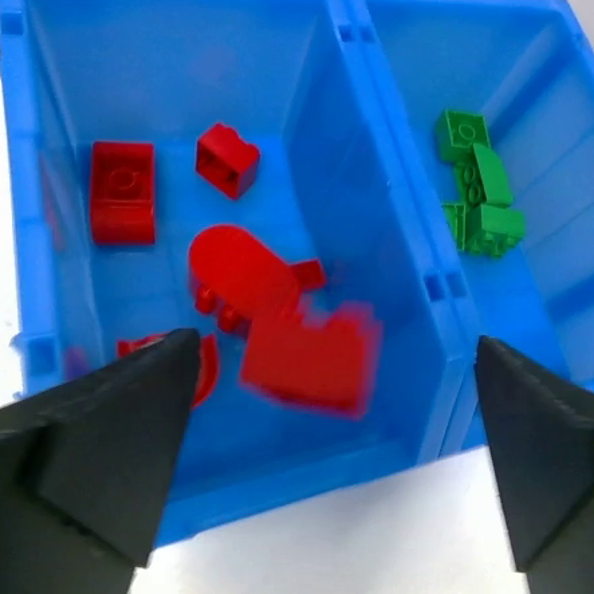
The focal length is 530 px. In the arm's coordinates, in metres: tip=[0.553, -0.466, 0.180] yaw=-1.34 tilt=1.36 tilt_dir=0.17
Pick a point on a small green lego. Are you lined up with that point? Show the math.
Small green lego: pixel (460, 129)
Where the gripper would land if lowered vertically: (261, 441)
Offset right in the image: about 0.117 m
Offset up in the image: about 0.217 m
Image right, in the arm's axes = (cos(yaw), sin(yaw)) = (cos(-1.34), sin(-1.34)) = (0.229, -0.973)
Image up, in the arm's axes = (-sin(yaw), cos(yaw)) = (0.973, 0.229)
Move = offset right * image right + offset up * image up = 0.117 * (0.229, -0.973) + 0.217 * (0.973, 0.229) = (0.238, -0.064) m
Goal = tip + move = (0.553, -0.466) + (0.238, -0.064) = (0.791, -0.530) m
Length of the move = sqrt(0.238^2 + (-0.064)^2) = 0.246 m
Lined up (within 0.02 m)? 0.246 >= 0.02, so no
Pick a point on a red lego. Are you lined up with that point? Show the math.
Red lego: pixel (121, 165)
Where the gripper would land if lowered vertically: (261, 441)
Offset right in the image: about -0.093 m
Offset up in the image: about 0.136 m
Image right, in the arm's axes = (cos(yaw), sin(yaw)) = (cos(-1.34), sin(-1.34)) = (0.229, -0.973)
Image up, in the arm's axes = (-sin(yaw), cos(yaw)) = (0.973, 0.229)
Move = offset right * image right + offset up * image up = -0.093 * (0.229, -0.973) + 0.136 * (0.973, 0.229) = (0.111, 0.122) m
Goal = tip + move = (0.553, -0.466) + (0.111, 0.122) = (0.664, -0.344) m
Length of the move = sqrt(0.111^2 + 0.122^2) = 0.165 m
Lined up (within 0.02 m)? 0.165 >= 0.02, so no
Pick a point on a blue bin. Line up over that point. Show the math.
Blue bin: pixel (330, 74)
Where the gripper would land if lowered vertically: (261, 441)
Offset right in the image: about 0.005 m
Offset up in the image: about 0.163 m
Image right, in the arm's axes = (cos(yaw), sin(yaw)) = (cos(-1.34), sin(-1.34)) = (0.229, -0.973)
Image up, in the arm's axes = (-sin(yaw), cos(yaw)) = (0.973, 0.229)
Move = offset right * image right + offset up * image up = 0.005 * (0.229, -0.973) + 0.163 * (0.973, 0.229) = (0.160, 0.032) m
Goal = tip + move = (0.553, -0.466) + (0.160, 0.032) = (0.713, -0.434) m
Length of the move = sqrt(0.160^2 + 0.032^2) = 0.163 m
Lined up before the move (within 0.02 m)? 0.163 >= 0.02, so no
